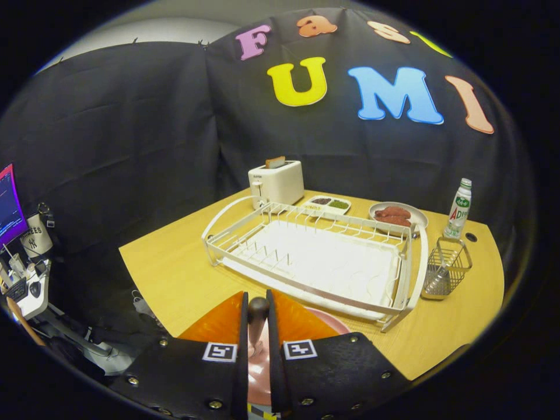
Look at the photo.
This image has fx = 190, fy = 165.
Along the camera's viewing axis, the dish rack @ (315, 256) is 38.3 cm out.
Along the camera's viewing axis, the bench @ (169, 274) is 35.2 cm out.
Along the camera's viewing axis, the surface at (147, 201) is 85.3 cm out.
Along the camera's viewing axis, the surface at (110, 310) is 63.9 cm out.
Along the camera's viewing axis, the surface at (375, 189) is 72.3 cm out.
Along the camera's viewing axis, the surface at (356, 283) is 29.7 cm out.
